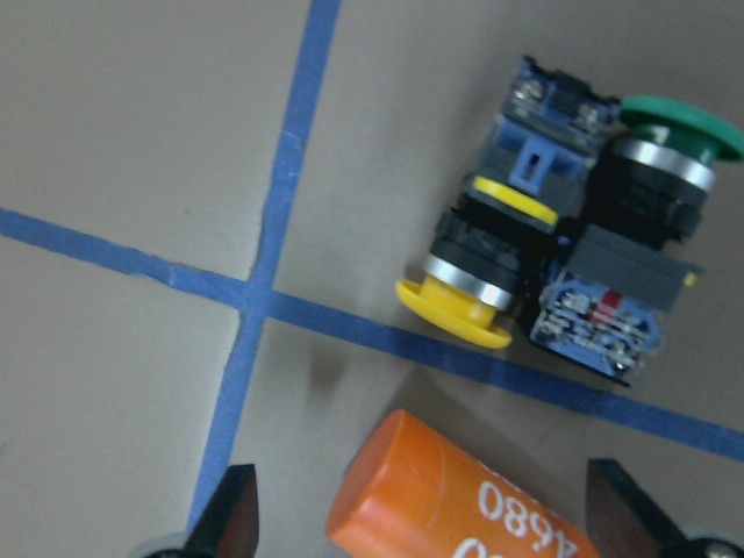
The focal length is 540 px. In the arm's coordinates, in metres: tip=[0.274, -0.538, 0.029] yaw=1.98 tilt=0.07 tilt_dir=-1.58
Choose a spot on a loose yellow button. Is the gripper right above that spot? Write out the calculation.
Loose yellow button: pixel (477, 269)
Spot straight below the gripper: (417, 474)
Gap right in the image ≈ 0.018 m
Gap up in the image ≈ 0.061 m
Image right, in the arm's axes = (cos(yaw), sin(yaw)) = (cos(1.98), sin(1.98)) = (-0.398, 0.917)
Image up, in the arm's axes = (-sin(yaw), cos(yaw)) = (-0.917, -0.398)
Move = gap right · image right + gap up · image up = 0.018 · (-0.398, 0.917) + 0.061 · (-0.917, -0.398) = (-0.063, -0.008) m
Target = tip + move = (0.274, -0.538) + (-0.063, -0.008) = (0.211, -0.546) m
Length of the move = √((-0.063)² + (-0.008)²) = 0.064 m
Lined up (within 0.02 m)? 0.064 ≥ 0.02, so no
